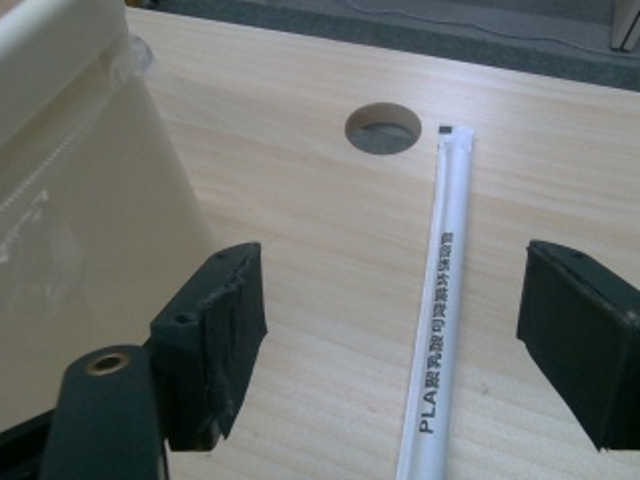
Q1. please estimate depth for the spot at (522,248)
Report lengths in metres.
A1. 0.223 metres

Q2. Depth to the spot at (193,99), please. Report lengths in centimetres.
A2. 31.6 centimetres

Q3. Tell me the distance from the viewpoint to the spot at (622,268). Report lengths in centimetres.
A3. 21.0 centimetres

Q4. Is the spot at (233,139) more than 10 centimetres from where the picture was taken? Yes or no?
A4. Yes

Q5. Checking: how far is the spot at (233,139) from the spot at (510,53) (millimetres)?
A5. 1288 millimetres

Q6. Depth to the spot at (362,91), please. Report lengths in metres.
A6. 0.304 metres

